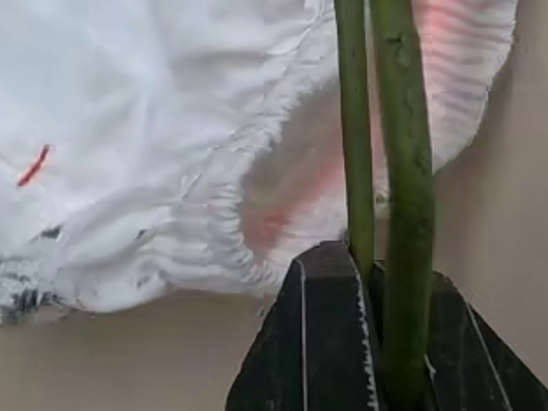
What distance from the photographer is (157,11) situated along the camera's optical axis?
0.166 m

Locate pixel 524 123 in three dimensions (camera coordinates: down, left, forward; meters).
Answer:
(-0.019, -0.057, 0.154)

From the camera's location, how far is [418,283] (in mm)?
65

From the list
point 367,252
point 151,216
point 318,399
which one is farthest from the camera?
point 151,216

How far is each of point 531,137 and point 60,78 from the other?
111 millimetres

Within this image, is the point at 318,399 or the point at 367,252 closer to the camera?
the point at 318,399

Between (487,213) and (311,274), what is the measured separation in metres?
0.087

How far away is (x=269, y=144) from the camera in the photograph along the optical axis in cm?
11.3

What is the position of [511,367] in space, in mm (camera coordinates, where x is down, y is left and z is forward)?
(16, -23, 66)

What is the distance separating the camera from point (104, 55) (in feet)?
0.551

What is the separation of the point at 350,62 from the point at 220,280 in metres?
0.046

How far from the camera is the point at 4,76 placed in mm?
171

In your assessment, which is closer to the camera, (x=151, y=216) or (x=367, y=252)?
(x=367, y=252)

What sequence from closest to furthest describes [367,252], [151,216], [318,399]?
[318,399] → [367,252] → [151,216]

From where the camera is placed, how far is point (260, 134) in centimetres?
11.3

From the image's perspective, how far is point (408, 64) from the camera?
63 mm

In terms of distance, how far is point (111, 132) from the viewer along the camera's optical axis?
6.37 inches

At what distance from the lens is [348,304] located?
0.071m

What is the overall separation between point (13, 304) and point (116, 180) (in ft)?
0.112

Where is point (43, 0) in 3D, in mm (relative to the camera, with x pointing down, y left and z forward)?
(-50, 57, 174)

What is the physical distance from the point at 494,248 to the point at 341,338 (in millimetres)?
95
